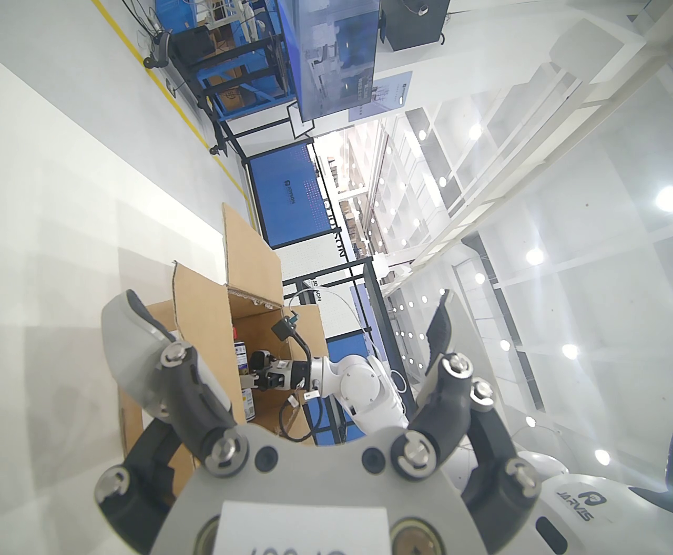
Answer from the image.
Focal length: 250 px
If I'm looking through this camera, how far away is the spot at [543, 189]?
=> 3.94 metres.
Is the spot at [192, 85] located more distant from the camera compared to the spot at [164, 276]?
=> Yes.
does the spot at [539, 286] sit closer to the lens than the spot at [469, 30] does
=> No.
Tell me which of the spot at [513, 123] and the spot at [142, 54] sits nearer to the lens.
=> The spot at [142, 54].
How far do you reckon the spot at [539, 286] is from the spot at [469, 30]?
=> 3.87 metres.
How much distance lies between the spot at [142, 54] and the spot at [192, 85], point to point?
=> 0.61 metres.
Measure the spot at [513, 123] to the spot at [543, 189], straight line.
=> 1.19 metres.
